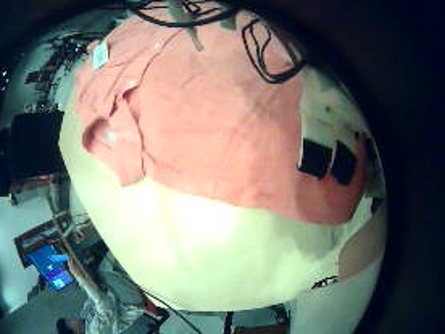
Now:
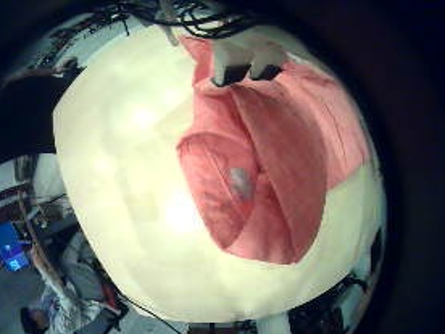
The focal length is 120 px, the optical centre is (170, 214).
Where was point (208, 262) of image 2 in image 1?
[174, 213]
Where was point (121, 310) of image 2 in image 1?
[162, 316]
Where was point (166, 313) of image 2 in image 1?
[175, 300]
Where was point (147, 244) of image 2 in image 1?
[126, 214]
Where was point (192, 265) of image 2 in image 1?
[163, 223]
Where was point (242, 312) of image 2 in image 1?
[258, 291]
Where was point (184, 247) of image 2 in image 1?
[148, 204]
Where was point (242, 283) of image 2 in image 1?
[230, 236]
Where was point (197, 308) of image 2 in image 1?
[198, 289]
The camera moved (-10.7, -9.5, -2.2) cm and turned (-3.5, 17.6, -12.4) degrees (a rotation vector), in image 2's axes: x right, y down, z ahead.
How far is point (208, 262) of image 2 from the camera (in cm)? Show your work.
Same point in image 1: (174, 213)
Lens distortion: small
Corrected for the turn = (174, 213) rotated by (3.5, -17.6, 12.4) degrees = (137, 202)
Disparity in x = 137 − 208 = -71 px
Pixels from centre = 137 − 170 = -33 px
Depth = (focal length × move right − pixels from centre × move ahead) ÷ disparity = (120 × (-10.7) − (-33) × (-2.2)) ÷ (-71) = (-1284 − 72.6) ÷ (-71) = -1356.6 ÷ (-71) = 19.1 cm
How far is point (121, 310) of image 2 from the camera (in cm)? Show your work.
Same point in image 1: (162, 316)
Lens distortion: too large to triangulate
Estimated depth ≈ 100.5 cm
